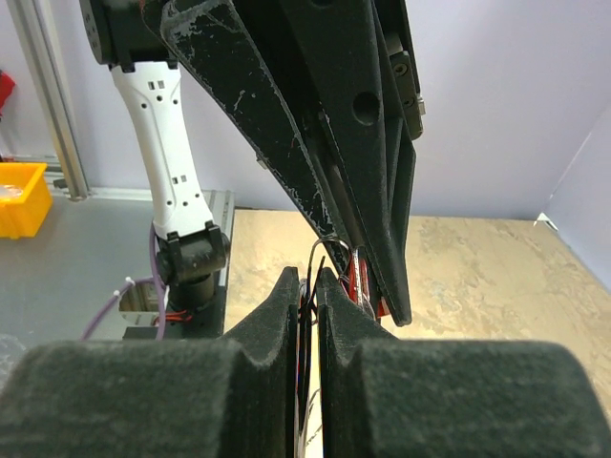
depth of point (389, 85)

129 mm

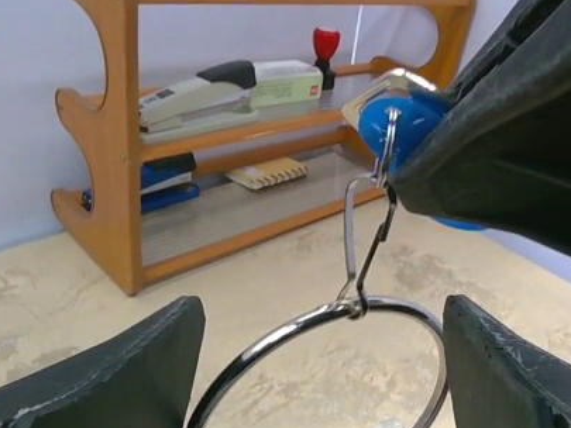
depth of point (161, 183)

716 mm

